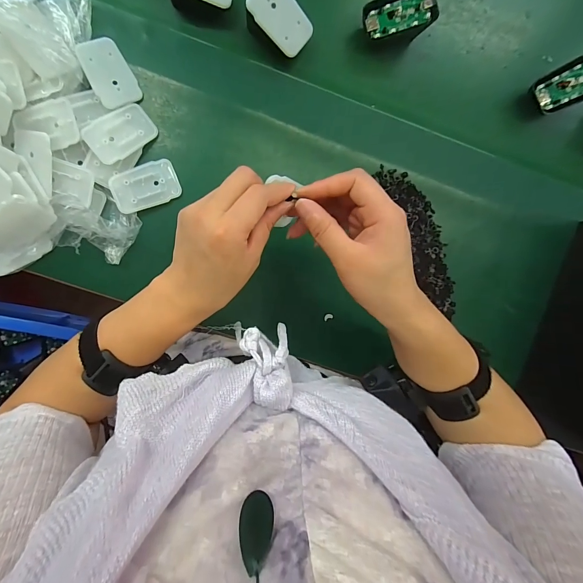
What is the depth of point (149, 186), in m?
0.329
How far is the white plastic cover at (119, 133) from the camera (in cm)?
32.3
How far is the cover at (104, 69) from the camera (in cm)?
31.7
